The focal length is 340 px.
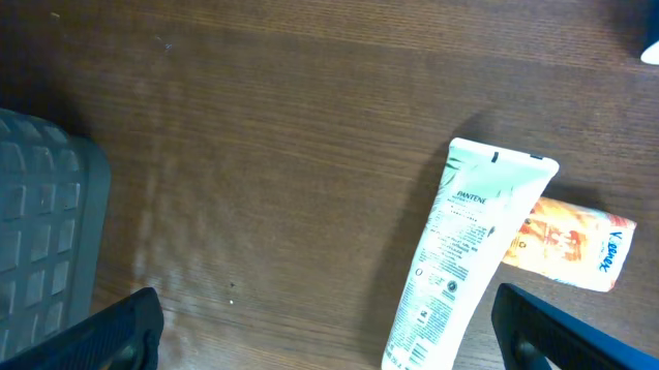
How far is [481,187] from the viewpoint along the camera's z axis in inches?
9.19

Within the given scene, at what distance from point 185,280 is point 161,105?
166mm

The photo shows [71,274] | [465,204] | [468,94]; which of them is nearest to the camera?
[465,204]

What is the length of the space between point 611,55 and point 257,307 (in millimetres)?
353

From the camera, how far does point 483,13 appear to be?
264mm

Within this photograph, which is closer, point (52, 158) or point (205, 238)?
point (52, 158)

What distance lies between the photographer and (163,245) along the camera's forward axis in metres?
0.32

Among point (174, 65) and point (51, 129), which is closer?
point (51, 129)

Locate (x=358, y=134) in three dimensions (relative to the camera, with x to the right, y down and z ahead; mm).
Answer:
(24, -42, 284)

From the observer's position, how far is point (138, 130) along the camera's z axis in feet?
1.05

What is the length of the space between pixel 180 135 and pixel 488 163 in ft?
0.87

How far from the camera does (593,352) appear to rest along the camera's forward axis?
61mm

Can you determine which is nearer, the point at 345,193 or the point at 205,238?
the point at 345,193

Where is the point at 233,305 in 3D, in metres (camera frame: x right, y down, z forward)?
(-0.089, 0.111, 0.309)

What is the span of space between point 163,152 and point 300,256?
6.37 inches

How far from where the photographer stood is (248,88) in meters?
0.30

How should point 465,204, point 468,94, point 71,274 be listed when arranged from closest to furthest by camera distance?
point 465,204 < point 468,94 < point 71,274

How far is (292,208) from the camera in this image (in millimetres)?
296

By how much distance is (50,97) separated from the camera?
33.4 cm

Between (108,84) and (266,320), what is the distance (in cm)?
27.2

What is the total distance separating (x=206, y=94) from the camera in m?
0.31

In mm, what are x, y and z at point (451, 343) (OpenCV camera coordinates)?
(83, 108, 227)

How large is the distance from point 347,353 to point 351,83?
235mm
